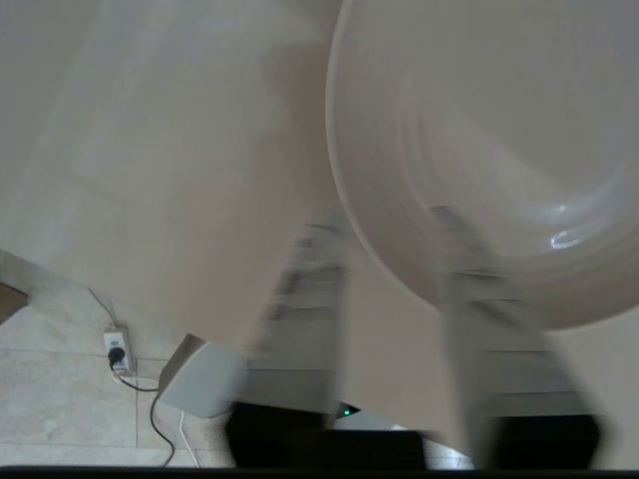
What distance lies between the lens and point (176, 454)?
139.2 cm

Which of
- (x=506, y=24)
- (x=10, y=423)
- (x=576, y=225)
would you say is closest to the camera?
(x=506, y=24)

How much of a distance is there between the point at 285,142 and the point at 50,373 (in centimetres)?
134.9

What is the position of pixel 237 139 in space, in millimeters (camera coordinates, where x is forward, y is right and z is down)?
(191, -35, -43)

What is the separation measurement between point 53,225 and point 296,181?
11.1cm

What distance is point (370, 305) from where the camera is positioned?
0.223 metres

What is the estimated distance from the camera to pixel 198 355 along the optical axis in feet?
3.146

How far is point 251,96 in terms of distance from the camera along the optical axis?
18.5 cm

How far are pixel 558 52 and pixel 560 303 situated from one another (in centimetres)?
11.5

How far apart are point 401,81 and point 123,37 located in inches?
4.41

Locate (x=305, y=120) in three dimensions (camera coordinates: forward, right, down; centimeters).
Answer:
(18.9, -0.6, -5.1)

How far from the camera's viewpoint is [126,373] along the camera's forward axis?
127.0cm

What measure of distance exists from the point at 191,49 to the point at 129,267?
0.103 meters

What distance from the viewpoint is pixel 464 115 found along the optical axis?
190mm

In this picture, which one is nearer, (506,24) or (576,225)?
(506,24)

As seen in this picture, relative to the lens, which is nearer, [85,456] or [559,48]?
[559,48]

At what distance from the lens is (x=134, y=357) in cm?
125.4

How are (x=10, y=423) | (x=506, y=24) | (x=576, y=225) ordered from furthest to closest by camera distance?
(x=10, y=423) → (x=576, y=225) → (x=506, y=24)

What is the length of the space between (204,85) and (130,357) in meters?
1.237

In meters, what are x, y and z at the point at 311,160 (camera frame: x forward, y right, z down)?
(0.196, -0.003, -0.035)

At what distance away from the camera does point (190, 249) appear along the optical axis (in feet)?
0.689

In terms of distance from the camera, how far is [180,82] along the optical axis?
0.597 ft
